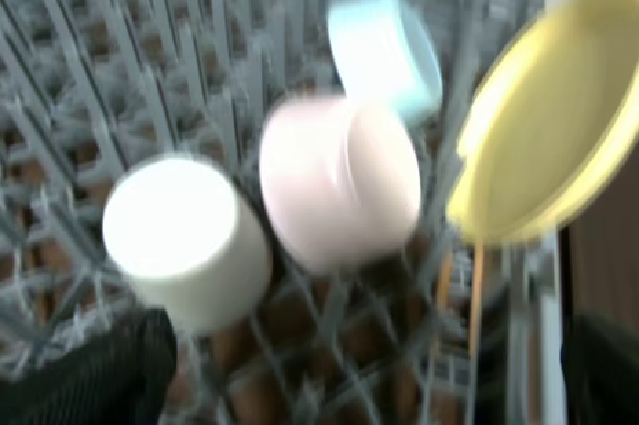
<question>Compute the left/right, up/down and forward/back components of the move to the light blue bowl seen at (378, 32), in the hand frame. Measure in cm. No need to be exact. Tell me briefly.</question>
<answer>It's 1 cm right, 3 cm up and 26 cm forward.</answer>
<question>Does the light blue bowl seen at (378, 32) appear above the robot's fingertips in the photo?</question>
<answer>Yes.</answer>
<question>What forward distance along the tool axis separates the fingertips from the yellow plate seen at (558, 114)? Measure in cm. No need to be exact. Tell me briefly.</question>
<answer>22 cm forward.</answer>
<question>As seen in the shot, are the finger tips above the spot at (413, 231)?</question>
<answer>No.</answer>
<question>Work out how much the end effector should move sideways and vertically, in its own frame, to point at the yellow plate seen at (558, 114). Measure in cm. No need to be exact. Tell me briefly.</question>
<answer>It's 13 cm right and 2 cm down.</answer>
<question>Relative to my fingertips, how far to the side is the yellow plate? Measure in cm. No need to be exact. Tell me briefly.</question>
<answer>Best guess: 13 cm right.</answer>
